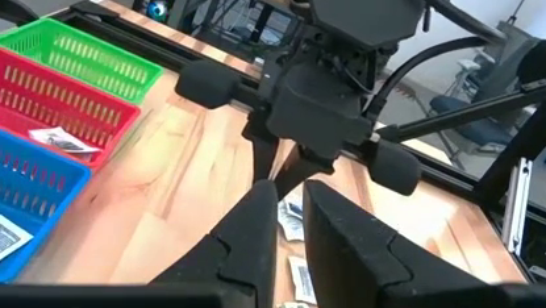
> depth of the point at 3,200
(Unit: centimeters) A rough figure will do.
31 centimeters
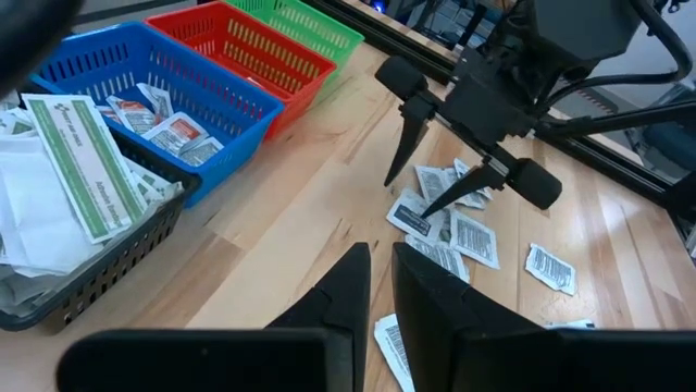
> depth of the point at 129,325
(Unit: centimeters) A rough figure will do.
20 centimeters
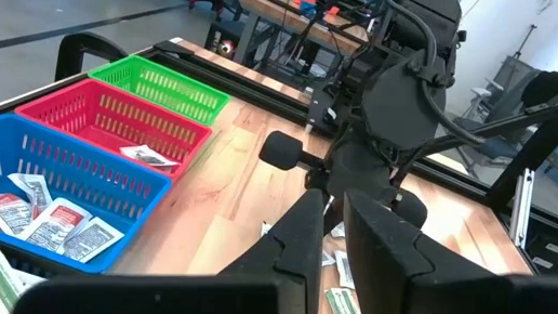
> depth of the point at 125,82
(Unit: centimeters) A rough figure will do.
50 centimeters
